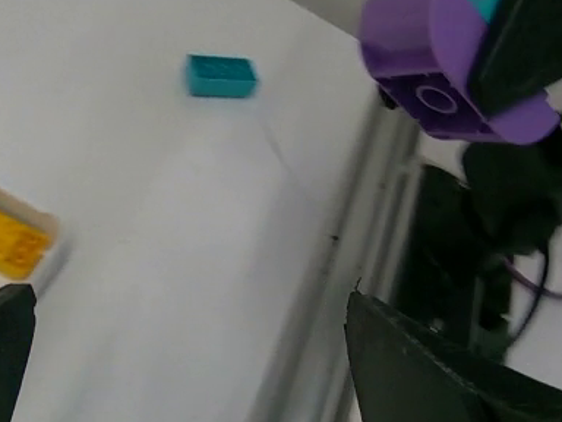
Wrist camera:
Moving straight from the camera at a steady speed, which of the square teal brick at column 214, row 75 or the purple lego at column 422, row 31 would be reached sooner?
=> the purple lego
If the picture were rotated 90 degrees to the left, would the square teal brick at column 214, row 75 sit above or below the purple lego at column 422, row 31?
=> below
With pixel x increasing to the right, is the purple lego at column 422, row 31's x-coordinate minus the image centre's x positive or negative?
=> positive
